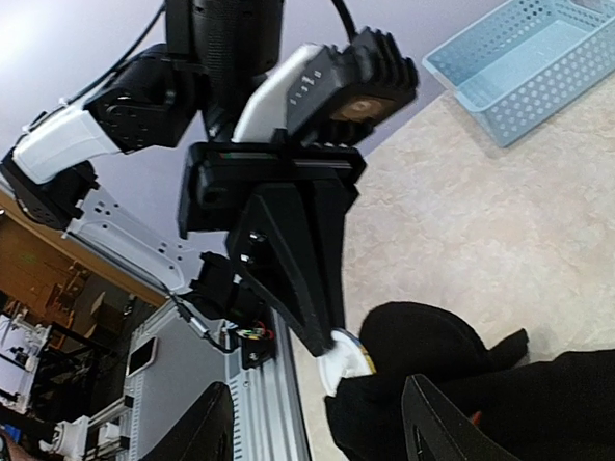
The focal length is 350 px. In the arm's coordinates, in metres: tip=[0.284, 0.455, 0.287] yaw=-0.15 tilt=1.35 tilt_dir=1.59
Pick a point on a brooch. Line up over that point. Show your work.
Brooch: at (351, 362)
Spot straight below the gripper: (390, 423)
Error right in the picture: about -0.008 m
Error up in the picture: about 0.027 m
Picture right, in the arm's axes = (cos(yaw), sin(yaw)) = (cos(-0.15), sin(-0.15)) = (0.989, -0.149)
Picture up, in the arm's axes = (-sin(yaw), cos(yaw)) = (0.149, 0.989)
Move = error right * picture right + error up * picture up = -0.008 * (0.989, -0.149) + 0.027 * (0.149, 0.989) = (-0.004, 0.028) m
Target = tip + move = (0.284, 0.455) + (-0.004, 0.028) = (0.280, 0.483) m
Distance to move = sqrt((-0.004)^2 + 0.028^2) = 0.028 m
Lined up before moving (within 0.02 m)? 0.028 >= 0.02, so no
